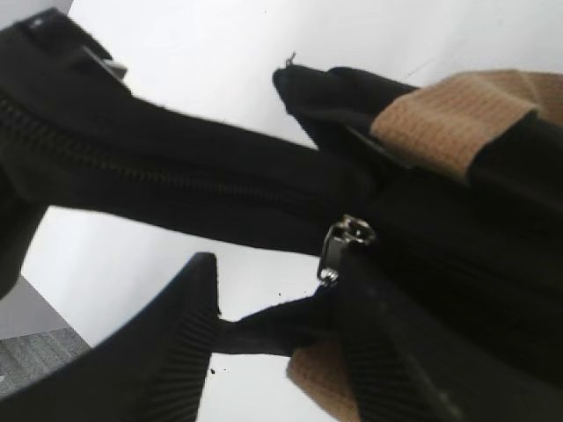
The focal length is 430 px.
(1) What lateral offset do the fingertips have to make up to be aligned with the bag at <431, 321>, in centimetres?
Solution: 2.8 cm right
